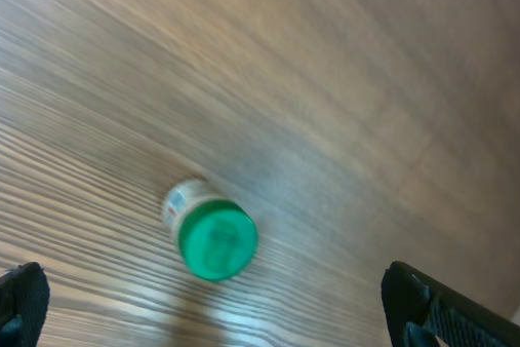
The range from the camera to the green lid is 11 inches.
